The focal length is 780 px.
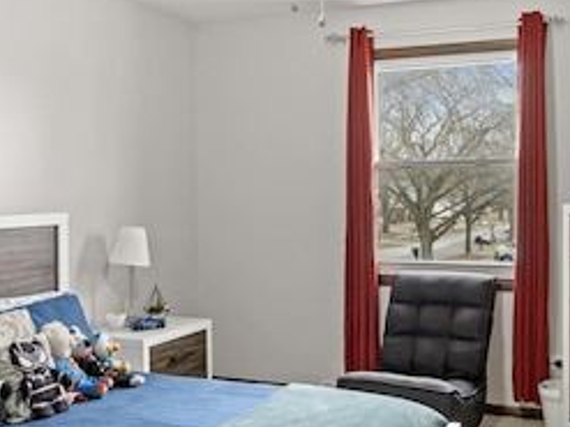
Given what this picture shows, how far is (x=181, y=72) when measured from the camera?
544 cm

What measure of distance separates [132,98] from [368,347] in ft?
7.05

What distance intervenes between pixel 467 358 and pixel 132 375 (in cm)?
192

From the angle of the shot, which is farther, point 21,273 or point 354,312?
point 354,312

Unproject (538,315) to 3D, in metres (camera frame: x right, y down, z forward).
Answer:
(1.48, 0.59, 4.50)

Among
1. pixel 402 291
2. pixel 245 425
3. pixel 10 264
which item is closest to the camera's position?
pixel 245 425

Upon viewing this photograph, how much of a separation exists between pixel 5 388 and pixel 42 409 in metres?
0.16

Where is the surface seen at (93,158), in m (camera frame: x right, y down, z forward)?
(-1.10, -0.32, 4.60)

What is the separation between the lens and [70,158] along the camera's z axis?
442cm

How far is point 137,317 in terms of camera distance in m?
4.66

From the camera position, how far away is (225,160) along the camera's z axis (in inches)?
216

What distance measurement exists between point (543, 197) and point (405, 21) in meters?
1.41

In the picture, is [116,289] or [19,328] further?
[116,289]

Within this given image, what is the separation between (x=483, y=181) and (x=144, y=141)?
7.11 ft

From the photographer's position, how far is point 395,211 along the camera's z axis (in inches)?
202

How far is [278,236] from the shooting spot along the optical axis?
5.33 m

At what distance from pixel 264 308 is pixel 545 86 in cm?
235

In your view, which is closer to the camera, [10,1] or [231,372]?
[10,1]

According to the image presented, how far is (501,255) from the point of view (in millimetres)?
4816

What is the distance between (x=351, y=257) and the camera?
4.98 meters

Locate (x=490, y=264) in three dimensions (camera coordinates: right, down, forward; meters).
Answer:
(1.28, 0.32, 4.82)

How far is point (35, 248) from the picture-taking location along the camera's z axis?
4013 millimetres

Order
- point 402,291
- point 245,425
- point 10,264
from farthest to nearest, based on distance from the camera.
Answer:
point 402,291 > point 10,264 > point 245,425
